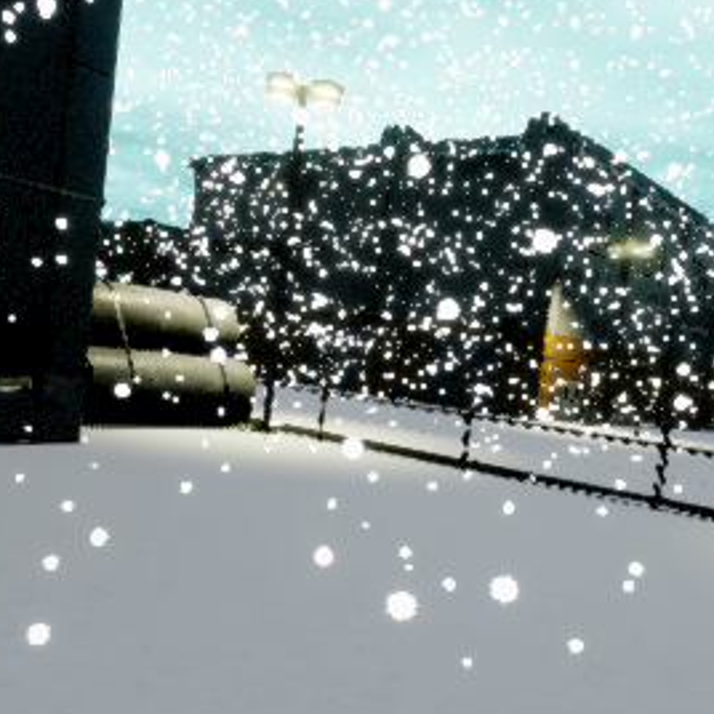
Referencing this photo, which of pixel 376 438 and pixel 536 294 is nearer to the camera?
pixel 376 438

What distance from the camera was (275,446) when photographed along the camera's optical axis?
2189 centimetres

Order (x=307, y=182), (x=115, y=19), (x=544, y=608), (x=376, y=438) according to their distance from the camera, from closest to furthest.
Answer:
(x=544, y=608) < (x=115, y=19) < (x=376, y=438) < (x=307, y=182)

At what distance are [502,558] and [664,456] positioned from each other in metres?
7.86

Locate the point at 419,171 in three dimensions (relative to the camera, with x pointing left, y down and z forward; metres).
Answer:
(-0.50, -1.41, 6.68)

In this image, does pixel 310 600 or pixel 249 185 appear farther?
pixel 249 185

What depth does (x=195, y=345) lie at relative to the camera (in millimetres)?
24913

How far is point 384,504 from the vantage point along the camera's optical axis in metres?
14.9

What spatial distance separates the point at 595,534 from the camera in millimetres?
14362

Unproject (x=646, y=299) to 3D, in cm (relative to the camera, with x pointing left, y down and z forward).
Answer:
(-2002, -378, 5836)

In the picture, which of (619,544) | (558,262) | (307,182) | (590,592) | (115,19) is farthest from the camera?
(307,182)

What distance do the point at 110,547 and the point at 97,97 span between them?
1107 centimetres

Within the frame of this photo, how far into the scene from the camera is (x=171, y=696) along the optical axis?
5938 millimetres

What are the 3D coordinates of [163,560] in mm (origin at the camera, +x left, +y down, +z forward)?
(2159, 2325, 9570)

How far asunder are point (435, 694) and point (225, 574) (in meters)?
3.49

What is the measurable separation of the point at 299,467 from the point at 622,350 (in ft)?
134

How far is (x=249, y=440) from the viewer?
2238 cm

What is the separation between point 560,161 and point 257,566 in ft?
135

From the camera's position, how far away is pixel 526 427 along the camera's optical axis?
43.9 meters

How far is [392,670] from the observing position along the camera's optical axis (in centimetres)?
691

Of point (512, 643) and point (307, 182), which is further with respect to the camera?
point (307, 182)

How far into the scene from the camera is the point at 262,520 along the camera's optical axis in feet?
40.6

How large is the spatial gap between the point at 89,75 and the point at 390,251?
3758 cm
